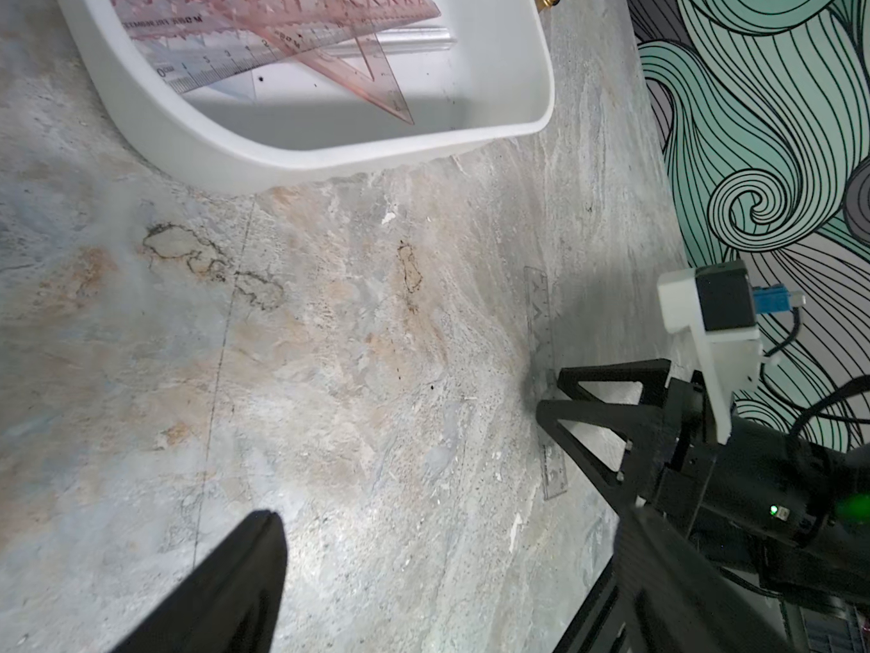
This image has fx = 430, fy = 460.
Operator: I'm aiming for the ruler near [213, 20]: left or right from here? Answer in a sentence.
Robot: For alignment with the ruler near [213, 20], the direction of travel is left.
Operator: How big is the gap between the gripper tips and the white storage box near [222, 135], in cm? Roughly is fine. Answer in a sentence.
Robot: The gap from the gripper tips to the white storage box near [222, 135] is around 12 cm.
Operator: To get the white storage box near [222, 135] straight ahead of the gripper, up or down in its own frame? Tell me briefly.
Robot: Move up.
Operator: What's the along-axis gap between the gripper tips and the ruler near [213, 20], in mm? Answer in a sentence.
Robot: The approach-axis offset between the TCP and the ruler near [213, 20] is 150 mm.
